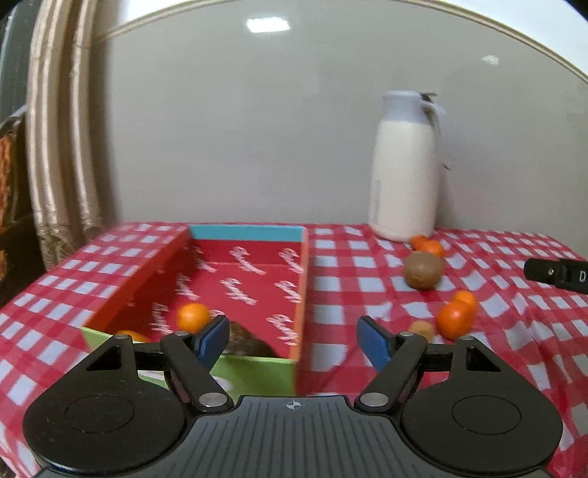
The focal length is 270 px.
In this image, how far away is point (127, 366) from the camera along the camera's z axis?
69 millimetres

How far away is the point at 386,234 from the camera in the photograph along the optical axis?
0.47 m

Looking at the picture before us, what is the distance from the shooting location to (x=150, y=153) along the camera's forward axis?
57.2cm

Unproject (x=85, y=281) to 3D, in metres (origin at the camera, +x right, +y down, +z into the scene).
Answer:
(-0.321, 0.041, 0.336)

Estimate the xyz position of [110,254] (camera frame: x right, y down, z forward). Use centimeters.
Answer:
(-33.2, 0.1, 42.3)

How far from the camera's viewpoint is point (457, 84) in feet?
1.46

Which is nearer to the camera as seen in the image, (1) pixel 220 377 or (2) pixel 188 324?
(1) pixel 220 377

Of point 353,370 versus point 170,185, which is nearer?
point 353,370

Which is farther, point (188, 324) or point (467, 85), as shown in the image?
point (467, 85)

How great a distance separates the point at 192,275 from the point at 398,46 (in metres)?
0.60

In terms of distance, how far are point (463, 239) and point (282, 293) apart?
1.287 ft

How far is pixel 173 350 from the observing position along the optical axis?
0.277 feet

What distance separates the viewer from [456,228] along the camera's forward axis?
0.58m

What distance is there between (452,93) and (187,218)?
686 mm

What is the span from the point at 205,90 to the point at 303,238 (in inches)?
16.91

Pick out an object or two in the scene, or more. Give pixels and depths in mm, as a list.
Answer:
- box (300, 294): 218 mm

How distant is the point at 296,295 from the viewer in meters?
0.32

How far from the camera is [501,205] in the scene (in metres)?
0.54
